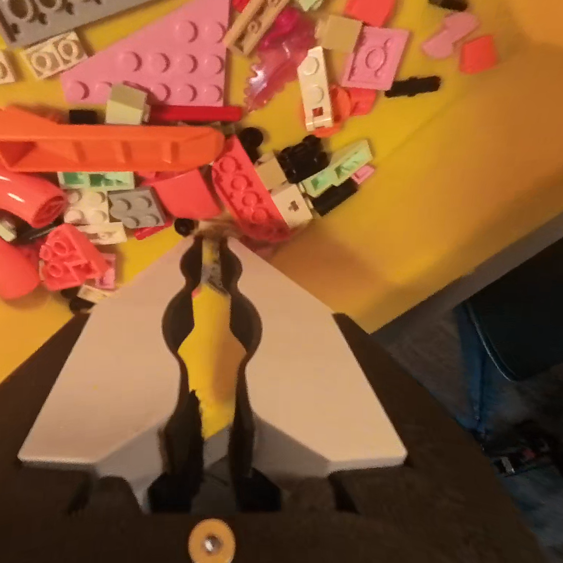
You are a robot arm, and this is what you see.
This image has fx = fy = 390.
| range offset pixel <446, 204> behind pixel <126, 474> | 7 cm |
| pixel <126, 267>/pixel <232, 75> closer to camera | pixel <232, 75> |
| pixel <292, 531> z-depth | 5 cm |
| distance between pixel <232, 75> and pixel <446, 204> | 8 cm |
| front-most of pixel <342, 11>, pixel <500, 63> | pixel <342, 11> |
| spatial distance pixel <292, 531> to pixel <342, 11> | 13 cm |
